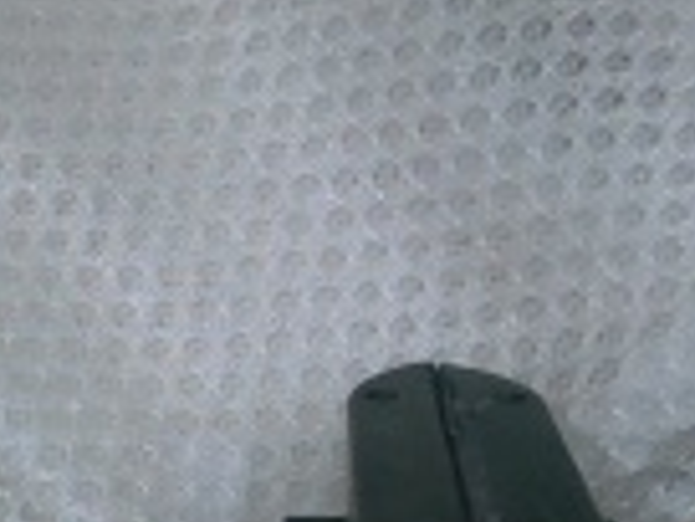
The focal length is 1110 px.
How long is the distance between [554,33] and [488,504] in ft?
0.17

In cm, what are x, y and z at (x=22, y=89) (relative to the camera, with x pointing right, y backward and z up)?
(-3.2, -11.2, 1.7)

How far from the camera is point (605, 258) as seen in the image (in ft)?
0.34

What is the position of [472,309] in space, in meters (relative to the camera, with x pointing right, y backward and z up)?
(0.012, -0.104, -0.005)

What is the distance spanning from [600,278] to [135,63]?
0.163ft

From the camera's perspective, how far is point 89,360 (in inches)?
4.10

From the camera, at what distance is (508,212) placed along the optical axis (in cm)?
10.5

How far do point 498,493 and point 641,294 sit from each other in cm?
3.4

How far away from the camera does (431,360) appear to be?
0.10 meters

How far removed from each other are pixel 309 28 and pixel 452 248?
26 millimetres

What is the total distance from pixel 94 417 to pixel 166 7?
4.1 centimetres

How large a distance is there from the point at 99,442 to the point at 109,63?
0.123 feet

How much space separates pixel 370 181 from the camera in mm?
107

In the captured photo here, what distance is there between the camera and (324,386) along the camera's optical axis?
102 millimetres

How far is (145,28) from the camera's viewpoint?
113mm

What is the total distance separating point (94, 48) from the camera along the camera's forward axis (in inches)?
4.46

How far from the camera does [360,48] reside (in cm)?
11.0

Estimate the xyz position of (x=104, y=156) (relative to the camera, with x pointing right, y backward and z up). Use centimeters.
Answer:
(-2.3, -10.9, 1.0)
